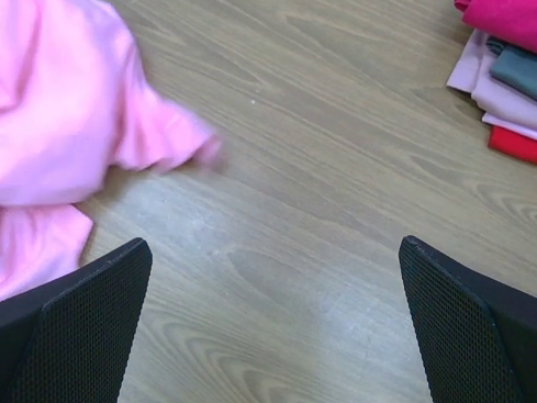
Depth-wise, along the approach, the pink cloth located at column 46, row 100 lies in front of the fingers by 7.3 in.
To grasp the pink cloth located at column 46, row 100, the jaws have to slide left.
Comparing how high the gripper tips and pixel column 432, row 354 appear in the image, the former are higher.
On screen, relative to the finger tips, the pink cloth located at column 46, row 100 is higher.
